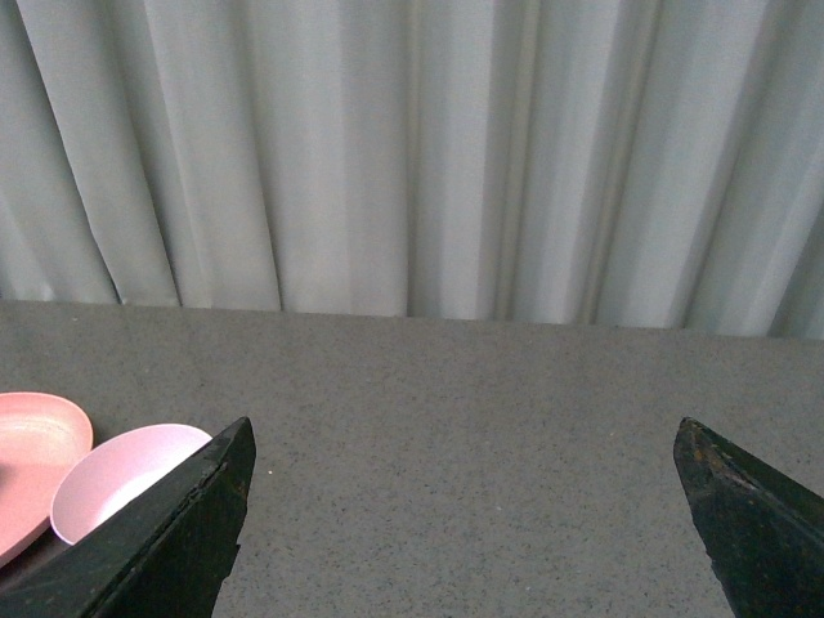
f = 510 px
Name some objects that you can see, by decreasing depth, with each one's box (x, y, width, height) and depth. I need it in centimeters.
gray curtain: [0, 0, 824, 339], 64.3 cm
pink plate: [0, 393, 93, 173], 49.5 cm
pink plate: [52, 424, 159, 121], 42.7 cm

